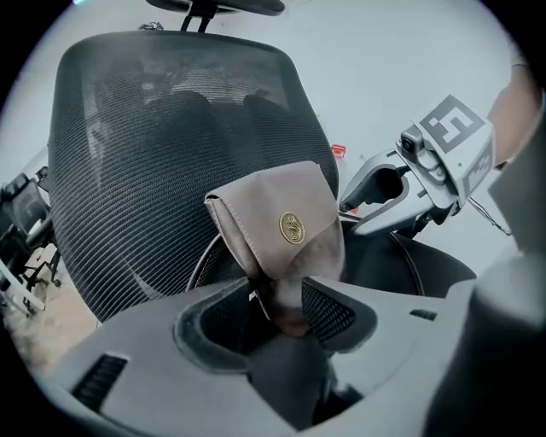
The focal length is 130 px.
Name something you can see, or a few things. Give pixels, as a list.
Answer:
- mesh backrest (145, 171)

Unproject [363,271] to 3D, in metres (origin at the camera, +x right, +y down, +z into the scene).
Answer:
(0.170, 0.108, 0.210)

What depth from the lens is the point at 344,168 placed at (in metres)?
0.851

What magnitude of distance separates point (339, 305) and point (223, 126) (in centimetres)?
19.3

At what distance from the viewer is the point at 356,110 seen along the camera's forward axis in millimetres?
674

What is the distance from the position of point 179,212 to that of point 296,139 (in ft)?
0.693

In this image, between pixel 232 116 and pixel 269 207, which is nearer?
pixel 269 207

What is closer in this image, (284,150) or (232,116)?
(232,116)

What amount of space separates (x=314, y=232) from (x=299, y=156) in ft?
0.464

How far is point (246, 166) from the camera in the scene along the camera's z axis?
0.147 metres

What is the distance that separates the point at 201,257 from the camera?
0.109 m

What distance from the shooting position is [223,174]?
0.129 metres

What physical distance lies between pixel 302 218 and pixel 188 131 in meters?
0.148

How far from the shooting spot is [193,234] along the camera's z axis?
108 millimetres

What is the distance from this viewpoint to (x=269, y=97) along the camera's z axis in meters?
0.182

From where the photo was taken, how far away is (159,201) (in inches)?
3.44

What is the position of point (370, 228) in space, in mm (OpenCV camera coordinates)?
(111, 14, 129)

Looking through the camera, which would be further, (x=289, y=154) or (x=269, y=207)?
(x=289, y=154)
